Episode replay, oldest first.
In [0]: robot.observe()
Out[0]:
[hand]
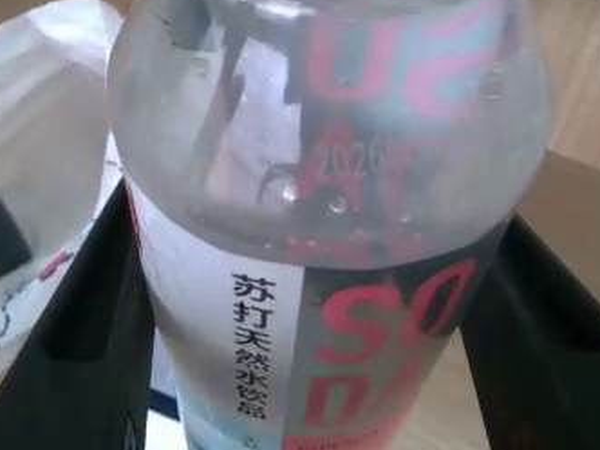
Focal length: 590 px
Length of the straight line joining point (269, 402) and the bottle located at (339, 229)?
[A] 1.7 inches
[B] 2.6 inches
A
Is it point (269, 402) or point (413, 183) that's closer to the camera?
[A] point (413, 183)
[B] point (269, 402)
A
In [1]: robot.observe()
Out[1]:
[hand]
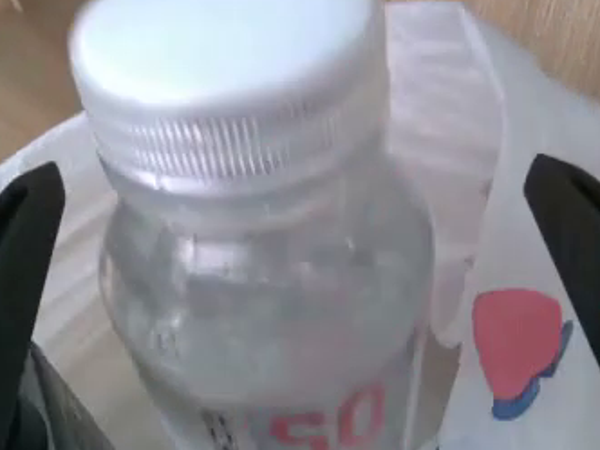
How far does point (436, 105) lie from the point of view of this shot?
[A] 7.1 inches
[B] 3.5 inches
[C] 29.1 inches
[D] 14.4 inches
A
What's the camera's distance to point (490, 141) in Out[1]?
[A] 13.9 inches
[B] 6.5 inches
B
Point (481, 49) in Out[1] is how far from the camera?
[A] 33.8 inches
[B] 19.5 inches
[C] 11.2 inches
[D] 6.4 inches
D
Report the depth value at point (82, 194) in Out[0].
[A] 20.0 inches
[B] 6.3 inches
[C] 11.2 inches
A
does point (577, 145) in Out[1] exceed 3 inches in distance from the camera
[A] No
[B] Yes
B
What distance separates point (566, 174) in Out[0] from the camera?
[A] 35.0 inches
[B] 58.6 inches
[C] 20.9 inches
C
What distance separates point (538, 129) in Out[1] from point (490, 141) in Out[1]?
0.5 inches
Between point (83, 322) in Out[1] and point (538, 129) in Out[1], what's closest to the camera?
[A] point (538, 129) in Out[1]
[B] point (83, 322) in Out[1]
A
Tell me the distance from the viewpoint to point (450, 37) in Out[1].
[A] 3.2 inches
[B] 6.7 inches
B
